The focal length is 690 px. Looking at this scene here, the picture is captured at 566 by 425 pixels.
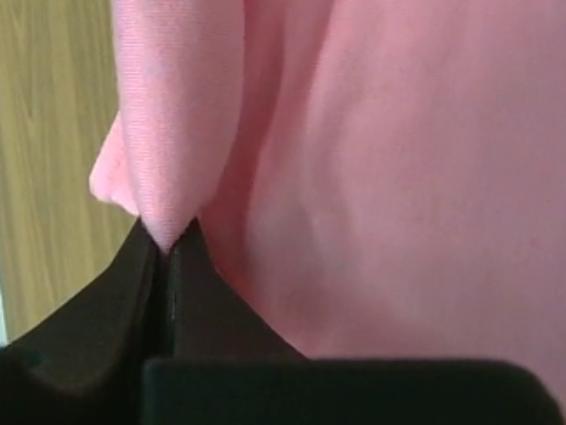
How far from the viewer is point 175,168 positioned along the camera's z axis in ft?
0.426

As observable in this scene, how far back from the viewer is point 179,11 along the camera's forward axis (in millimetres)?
123

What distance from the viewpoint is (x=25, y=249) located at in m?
0.356

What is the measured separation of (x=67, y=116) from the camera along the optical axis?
292 millimetres

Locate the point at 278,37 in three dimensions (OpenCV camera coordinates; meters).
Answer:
(-0.001, -0.040, 0.155)

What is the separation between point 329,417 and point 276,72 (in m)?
0.131

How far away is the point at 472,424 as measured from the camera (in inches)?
1.30

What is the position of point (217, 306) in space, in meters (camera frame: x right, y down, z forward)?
(-0.009, 0.013, 0.093)

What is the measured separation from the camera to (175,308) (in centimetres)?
9.2

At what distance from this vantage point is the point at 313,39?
0.155 m

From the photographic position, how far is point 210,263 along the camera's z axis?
0.369ft

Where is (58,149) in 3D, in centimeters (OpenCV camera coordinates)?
(-10.4, -2.9, 30.6)

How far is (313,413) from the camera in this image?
3.3 centimetres
